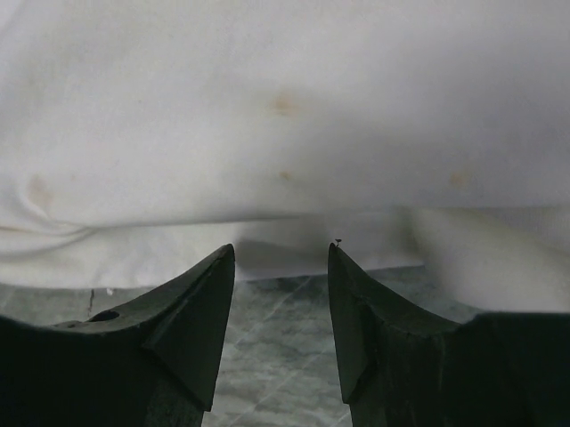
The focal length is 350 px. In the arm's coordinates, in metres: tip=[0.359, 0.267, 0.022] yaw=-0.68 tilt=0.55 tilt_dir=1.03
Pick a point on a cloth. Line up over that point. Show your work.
Cloth: at (173, 129)
Spot straight below the gripper: (281, 248)
Error right in the picture ≈ -0.033 m
Error up in the picture ≈ 0.055 m
Picture right, in the arm's axes = (cos(yaw), sin(yaw)) = (cos(-0.68), sin(-0.68)) = (0.778, -0.629)
Picture up, in the arm's axes = (-sin(yaw), cos(yaw)) = (0.629, 0.778)
Move = error right × picture right + error up × picture up = -0.033 × (0.778, -0.629) + 0.055 × (0.629, 0.778) = (0.009, 0.064) m
Goal = tip + move = (0.359, 0.267) + (0.009, 0.064) = (0.368, 0.331) m
Length of the move = √(0.009² + 0.064²) = 0.065 m
Already lined up (within 0.02 m)? 0.065 ≥ 0.02, so no
